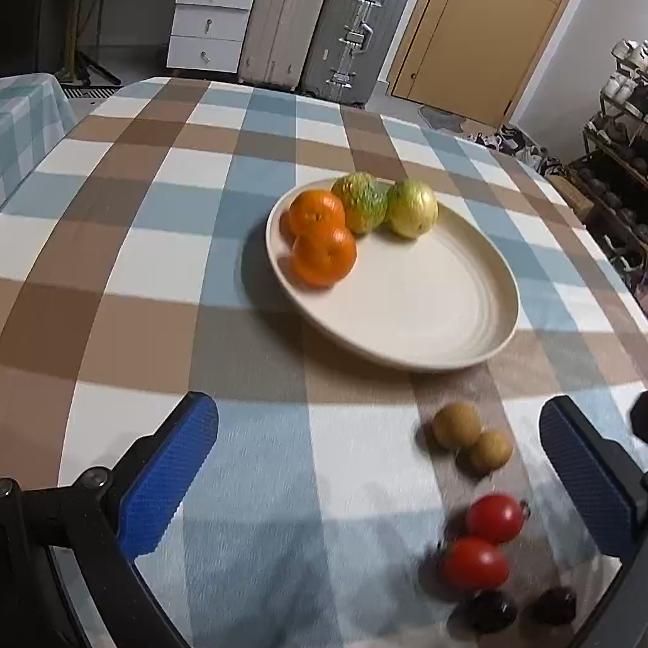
Set the gripper width for the orange at column 323, row 254: how wide is it?
A: 32 mm B: 74 mm C: 48 mm
=> C
Distance of the wrinkled yellow-green round fruit at column 456, row 427 from the lens?
A: 1010 mm B: 2156 mm C: 474 mm D: 222 mm
=> D
The wrinkled yellow-green round fruit at column 456, row 427 is how far from the orange at column 323, row 254?
A: 146 mm B: 321 mm
=> A
Compute the depth of the plate at column 435, row 302 in camera coordinates.
A: 662 mm B: 327 mm C: 1341 mm
=> B
